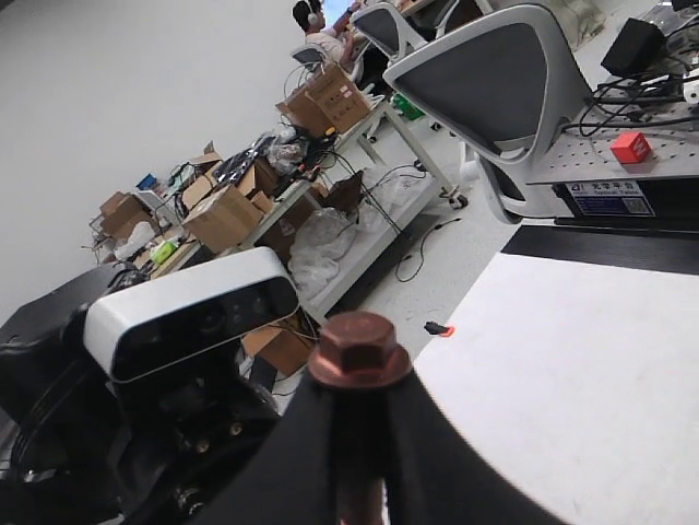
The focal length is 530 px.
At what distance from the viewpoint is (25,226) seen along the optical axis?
12.214 feet

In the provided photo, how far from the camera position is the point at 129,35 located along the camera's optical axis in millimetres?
3897

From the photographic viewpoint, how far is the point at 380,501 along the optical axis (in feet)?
0.345

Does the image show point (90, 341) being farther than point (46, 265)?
No

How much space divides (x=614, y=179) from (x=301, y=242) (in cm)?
208.4

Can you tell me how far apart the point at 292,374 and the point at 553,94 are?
1.825 meters

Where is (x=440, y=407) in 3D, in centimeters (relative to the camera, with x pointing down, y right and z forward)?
(21.9, 11.4, 70.6)

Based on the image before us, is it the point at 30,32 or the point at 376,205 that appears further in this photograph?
the point at 30,32

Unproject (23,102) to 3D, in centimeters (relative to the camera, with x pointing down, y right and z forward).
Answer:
(-93.8, -225.1, 369.5)

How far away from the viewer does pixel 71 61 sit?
3787 millimetres

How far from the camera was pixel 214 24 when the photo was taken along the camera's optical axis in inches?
160.51

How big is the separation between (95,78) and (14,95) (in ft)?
1.724

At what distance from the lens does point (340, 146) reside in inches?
94.19

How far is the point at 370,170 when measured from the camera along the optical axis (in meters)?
2.998

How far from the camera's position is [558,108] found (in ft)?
3.894

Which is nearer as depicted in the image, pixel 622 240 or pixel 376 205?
pixel 622 240

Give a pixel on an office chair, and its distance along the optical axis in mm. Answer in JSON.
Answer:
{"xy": [493, 77], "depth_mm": 1222}

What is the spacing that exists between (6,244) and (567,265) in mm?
3958
